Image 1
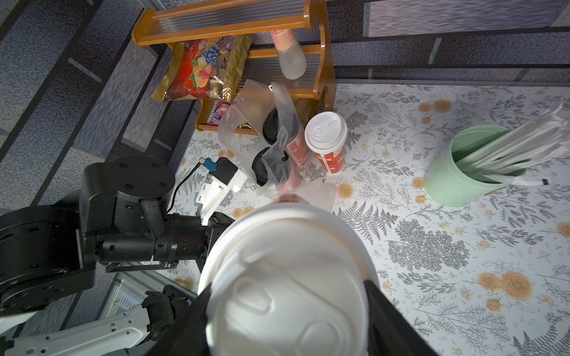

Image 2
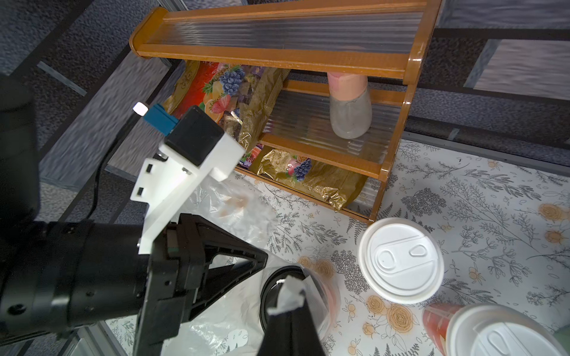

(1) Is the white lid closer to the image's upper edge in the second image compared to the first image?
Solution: no
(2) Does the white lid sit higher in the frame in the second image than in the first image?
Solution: no
